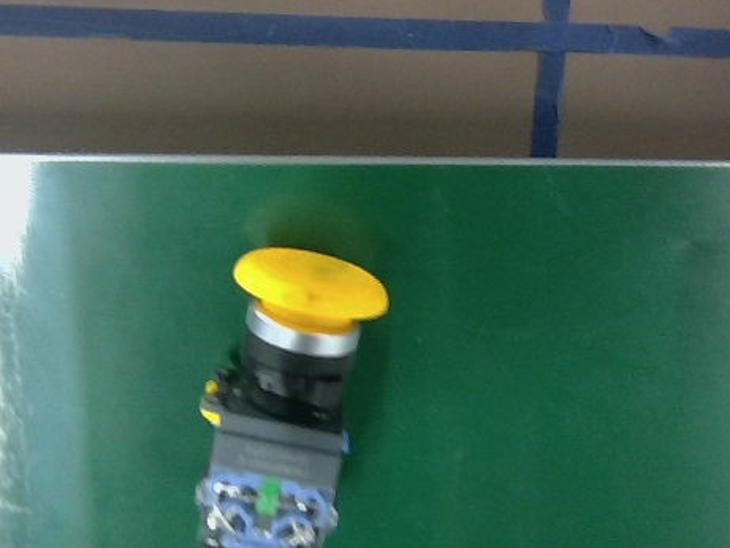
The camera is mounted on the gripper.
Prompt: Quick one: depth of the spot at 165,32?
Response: 9.9 in

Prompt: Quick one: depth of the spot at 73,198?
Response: 7.7 in

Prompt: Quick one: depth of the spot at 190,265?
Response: 7.9 in

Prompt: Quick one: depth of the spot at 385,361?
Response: 8.2 in

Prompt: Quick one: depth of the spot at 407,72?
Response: 10.3 in

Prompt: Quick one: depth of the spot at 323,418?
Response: 7.6 in

